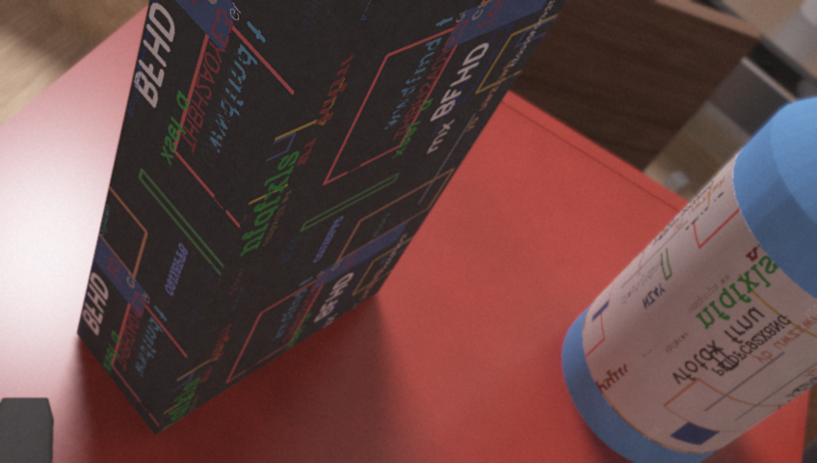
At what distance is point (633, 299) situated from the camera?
0.301 meters

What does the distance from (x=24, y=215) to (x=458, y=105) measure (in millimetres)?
146

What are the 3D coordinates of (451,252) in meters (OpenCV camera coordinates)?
(0.016, 0.008, 0.348)

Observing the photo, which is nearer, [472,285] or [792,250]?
[792,250]

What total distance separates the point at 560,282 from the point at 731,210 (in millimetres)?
105

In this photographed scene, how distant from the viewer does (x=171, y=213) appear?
0.208 meters

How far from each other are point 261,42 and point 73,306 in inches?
5.82

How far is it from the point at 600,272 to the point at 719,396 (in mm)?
93

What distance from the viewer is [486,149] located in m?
0.389

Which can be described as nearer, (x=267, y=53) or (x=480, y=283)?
(x=267, y=53)

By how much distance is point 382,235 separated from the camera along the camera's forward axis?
272mm

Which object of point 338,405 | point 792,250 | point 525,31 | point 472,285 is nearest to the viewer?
point 525,31

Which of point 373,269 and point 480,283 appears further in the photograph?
point 480,283

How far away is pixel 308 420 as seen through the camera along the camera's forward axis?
0.937 ft

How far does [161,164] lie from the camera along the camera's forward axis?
7.95 inches

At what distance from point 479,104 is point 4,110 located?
27.0 centimetres

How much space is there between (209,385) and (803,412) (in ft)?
0.772

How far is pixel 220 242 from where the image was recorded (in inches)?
7.82

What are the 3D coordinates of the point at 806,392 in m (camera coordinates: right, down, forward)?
(0.158, 0.064, 0.375)

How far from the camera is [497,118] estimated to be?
1.324ft

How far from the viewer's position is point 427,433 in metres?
0.298

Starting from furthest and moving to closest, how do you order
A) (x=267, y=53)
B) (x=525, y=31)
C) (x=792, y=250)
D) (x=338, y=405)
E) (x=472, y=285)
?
(x=472, y=285)
(x=338, y=405)
(x=792, y=250)
(x=525, y=31)
(x=267, y=53)

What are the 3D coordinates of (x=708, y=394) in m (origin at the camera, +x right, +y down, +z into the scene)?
(0.091, 0.050, 0.287)
